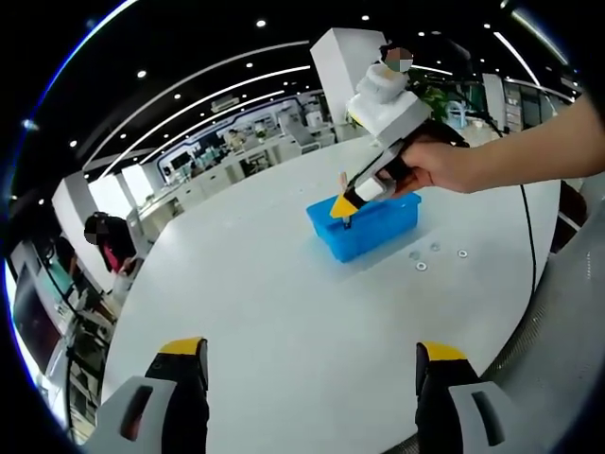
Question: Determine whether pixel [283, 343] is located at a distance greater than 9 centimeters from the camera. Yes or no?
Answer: yes

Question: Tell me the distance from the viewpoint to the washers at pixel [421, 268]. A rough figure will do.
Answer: It's about 25 centimeters away.

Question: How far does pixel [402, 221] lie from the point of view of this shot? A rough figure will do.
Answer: I'd say 30 centimeters.

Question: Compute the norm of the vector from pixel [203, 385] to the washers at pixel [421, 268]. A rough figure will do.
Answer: I get 27 centimeters.

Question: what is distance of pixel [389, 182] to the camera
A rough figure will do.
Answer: The camera is 20 centimeters from pixel [389, 182].

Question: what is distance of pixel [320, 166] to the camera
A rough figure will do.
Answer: It's 76 centimeters away.

